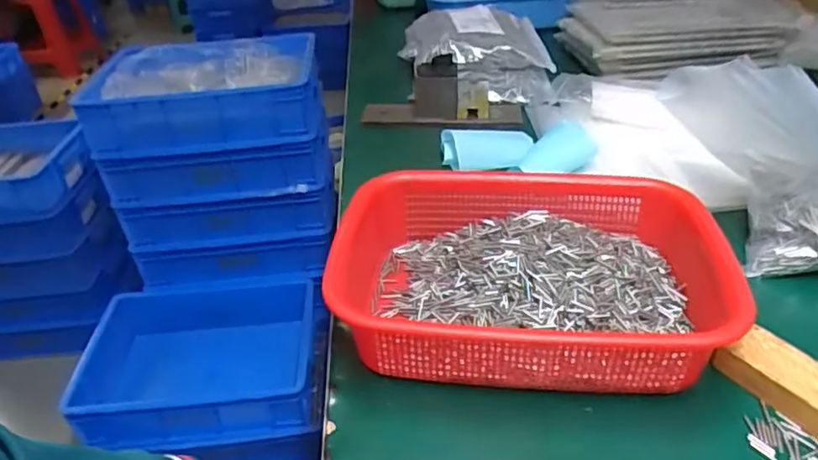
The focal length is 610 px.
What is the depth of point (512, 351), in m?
0.449
